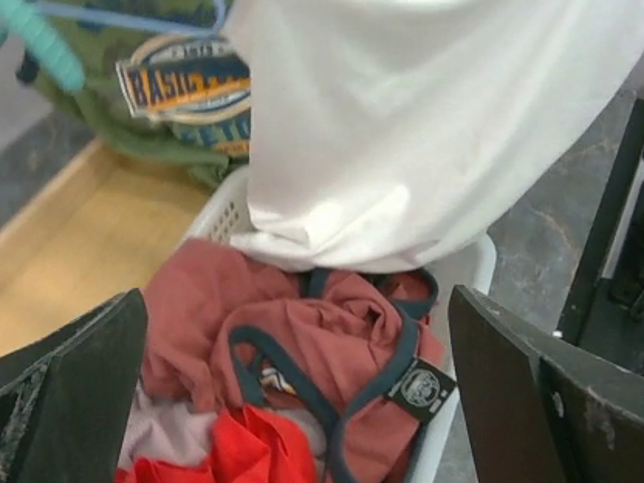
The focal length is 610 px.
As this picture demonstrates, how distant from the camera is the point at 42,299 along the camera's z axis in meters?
0.629

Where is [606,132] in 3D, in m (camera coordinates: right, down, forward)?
(0.366, -0.141, 0.787)

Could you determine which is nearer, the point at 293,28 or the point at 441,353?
the point at 293,28

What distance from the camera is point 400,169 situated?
43.1 centimetres

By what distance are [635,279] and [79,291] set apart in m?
0.580

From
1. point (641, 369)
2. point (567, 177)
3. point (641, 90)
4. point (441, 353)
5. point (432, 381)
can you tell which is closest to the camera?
point (432, 381)

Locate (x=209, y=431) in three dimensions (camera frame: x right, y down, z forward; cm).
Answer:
(-8.1, 13.7, 43.9)

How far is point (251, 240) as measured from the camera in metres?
0.507

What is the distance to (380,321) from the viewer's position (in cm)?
47.9

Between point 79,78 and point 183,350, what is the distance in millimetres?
258

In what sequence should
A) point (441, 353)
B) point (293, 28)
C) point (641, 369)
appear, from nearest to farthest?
1. point (293, 28)
2. point (441, 353)
3. point (641, 369)

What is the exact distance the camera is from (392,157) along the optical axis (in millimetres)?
426

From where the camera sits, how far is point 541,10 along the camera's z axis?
0.342 meters

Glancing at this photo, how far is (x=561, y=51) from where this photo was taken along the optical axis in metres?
0.354

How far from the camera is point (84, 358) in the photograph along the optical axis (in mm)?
110

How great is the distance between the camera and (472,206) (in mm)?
434

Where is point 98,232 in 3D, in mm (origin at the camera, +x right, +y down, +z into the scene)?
(-256, -10, 684)

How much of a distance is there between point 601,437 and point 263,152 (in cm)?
37.4

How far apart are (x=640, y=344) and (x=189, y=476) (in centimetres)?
44.7

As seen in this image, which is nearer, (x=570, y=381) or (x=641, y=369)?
(x=570, y=381)

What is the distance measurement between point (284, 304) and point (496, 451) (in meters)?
0.375

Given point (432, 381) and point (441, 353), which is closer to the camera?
point (432, 381)
